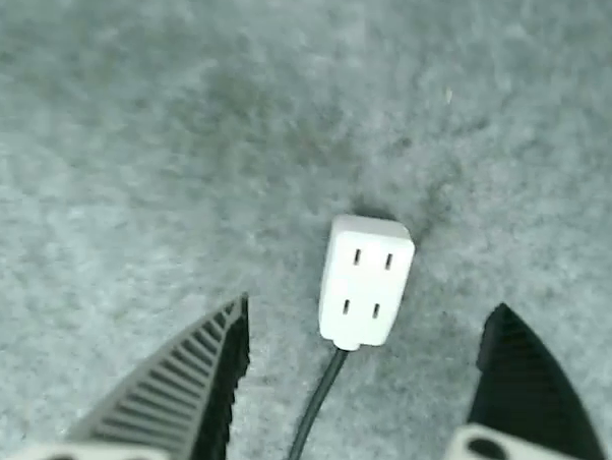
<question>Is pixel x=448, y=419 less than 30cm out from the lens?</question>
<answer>yes</answer>
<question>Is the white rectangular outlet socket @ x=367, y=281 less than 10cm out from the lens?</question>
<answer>no</answer>
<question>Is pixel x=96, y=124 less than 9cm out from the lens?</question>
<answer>no</answer>
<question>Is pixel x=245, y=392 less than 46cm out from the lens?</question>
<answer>yes</answer>
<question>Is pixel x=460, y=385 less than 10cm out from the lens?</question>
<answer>no</answer>
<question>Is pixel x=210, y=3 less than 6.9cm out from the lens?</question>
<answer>no</answer>
